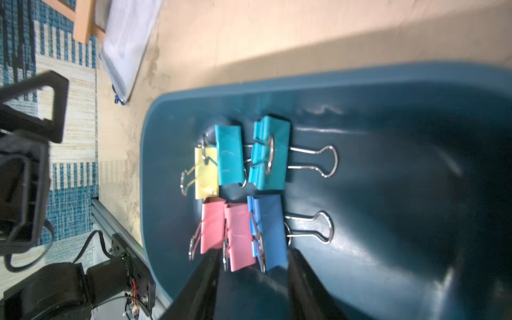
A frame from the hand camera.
Query: Cropping away the upper part of the picture bit by bit, which of the blue clip at (265, 207) or the teal binder clip at (269, 157) is the last to remain?
Result: the blue clip
Query: For a loop over y counting down from height-1 in top-left-origin pixel coordinates, which is reached first, the teal binder clip at (269, 157) or the blue clip at (265, 207)?
Result: the blue clip
